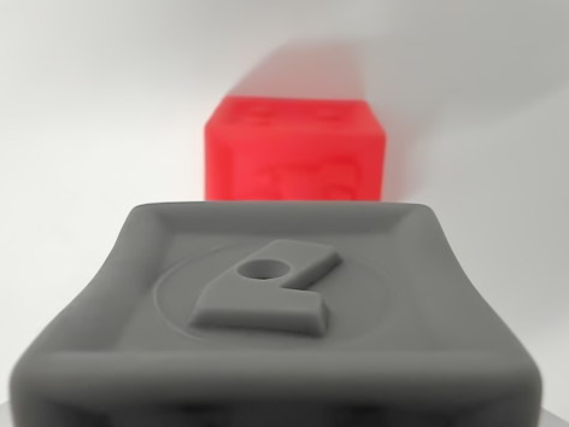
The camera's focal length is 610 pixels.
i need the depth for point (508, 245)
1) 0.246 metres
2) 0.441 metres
1
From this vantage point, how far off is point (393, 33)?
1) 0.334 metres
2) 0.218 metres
2
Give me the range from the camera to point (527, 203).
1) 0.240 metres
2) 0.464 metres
1
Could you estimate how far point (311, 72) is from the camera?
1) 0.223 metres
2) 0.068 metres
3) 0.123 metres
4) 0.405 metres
1
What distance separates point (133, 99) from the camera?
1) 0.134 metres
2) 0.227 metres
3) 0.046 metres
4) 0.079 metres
2
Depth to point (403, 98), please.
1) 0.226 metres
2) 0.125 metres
1
